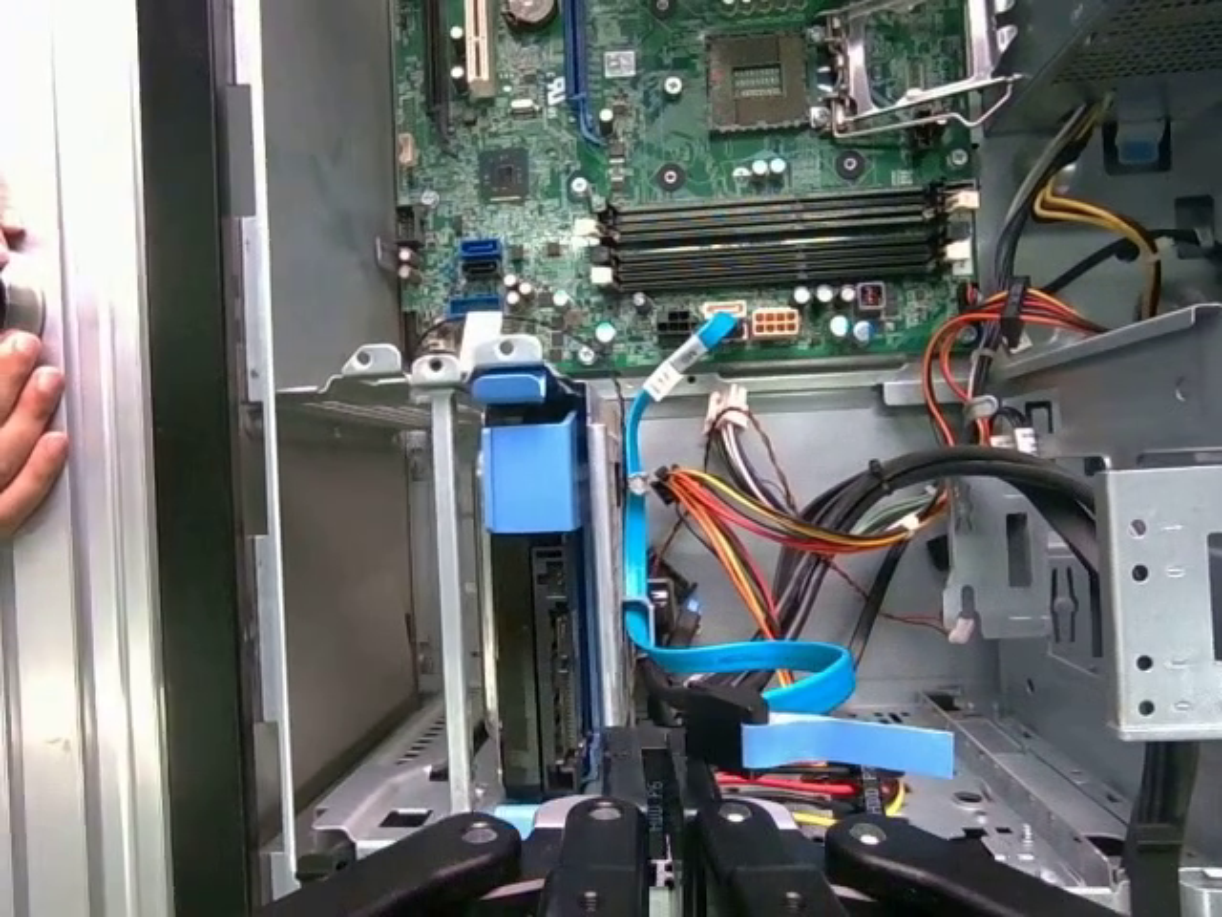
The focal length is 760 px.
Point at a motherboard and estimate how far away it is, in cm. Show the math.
Location: (625, 170)
Opposite edges: (398, 187), (970, 187)
Size in pixels = 970 - 398 = 572 px
Real size ≈ 24.3 cm
Depth = focal length · real size / size in pixels = 760 · 24.3 / 572 = 32.3 cm
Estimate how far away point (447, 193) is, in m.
0.334
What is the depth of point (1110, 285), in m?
0.320
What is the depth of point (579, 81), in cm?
32.1
